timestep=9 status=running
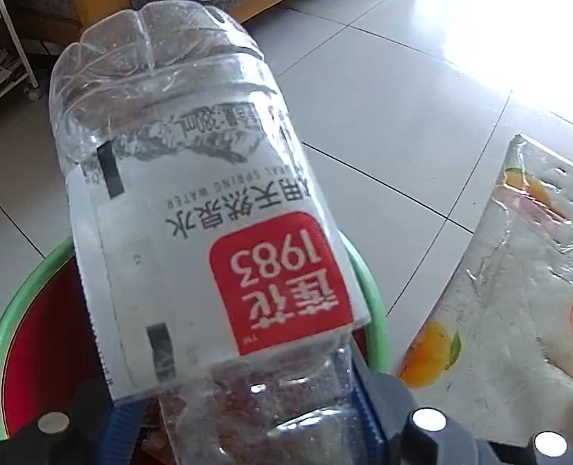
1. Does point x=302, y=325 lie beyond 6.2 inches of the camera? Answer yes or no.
no
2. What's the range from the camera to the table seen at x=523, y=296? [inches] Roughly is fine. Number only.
11
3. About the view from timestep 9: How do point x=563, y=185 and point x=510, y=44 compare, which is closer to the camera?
point x=563, y=185
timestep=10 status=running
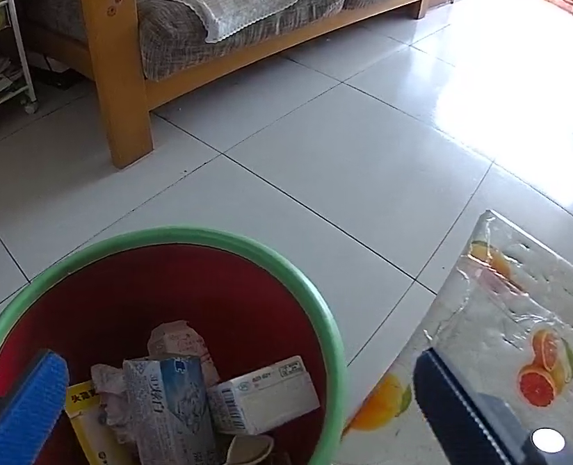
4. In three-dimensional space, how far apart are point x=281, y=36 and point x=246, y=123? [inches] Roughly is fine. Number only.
12
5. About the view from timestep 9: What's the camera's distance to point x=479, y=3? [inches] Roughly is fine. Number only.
60
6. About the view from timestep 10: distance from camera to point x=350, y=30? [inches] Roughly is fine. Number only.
71
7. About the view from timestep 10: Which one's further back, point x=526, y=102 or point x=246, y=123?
point x=526, y=102
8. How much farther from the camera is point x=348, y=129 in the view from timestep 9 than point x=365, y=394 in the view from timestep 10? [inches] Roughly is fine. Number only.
12
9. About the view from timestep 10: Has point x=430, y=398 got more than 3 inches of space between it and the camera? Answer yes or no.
yes
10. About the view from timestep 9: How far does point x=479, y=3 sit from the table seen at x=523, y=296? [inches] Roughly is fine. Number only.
69
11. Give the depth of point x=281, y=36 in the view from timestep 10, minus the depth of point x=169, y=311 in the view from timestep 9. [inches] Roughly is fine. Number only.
46
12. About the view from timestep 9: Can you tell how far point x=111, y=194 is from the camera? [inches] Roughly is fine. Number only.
3
